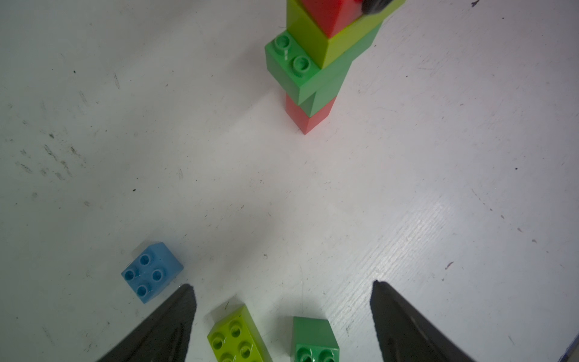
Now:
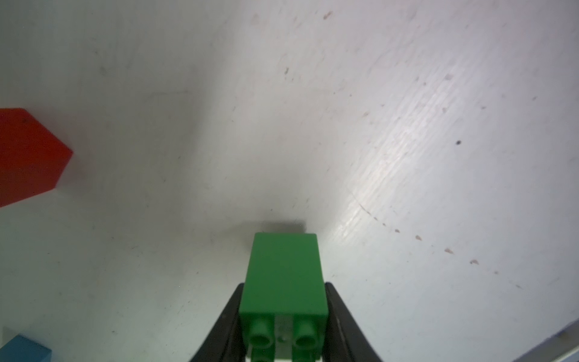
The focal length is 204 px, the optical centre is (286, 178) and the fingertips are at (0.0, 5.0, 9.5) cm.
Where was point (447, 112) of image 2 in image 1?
[527, 149]
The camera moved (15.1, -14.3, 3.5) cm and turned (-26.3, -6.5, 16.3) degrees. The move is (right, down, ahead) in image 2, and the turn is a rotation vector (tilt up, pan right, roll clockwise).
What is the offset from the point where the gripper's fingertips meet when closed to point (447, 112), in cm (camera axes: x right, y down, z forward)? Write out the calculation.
Same point in image 1: (527, 149)
Lens distortion: small
With the camera's turn undone = (527, 149) rotated by (26.3, 6.5, -16.3) degrees = (652, -102)
Shift in y = -102 - 112 = -214 px
Pixels from centre = -102 - 178 = -280 px
Depth = (focal length * move down - pixels from centre * move ahead) / shift = (204 * (-14.3) - (-280) * 3.5) / (-214) = (-2917.2 - (-980)) / (-214) = -1937.2 / (-214) = 9.1 cm
Right of the camera ≈ 7.2 cm
Down from the camera ≈ -2.7 cm
Offset = (right, down, depth) - fingertips = (7.2, -2.7, 9.1) - (0.0, 5.0, 9.5) = (7.2, -7.7, -0.4) cm
Between the fingers? no
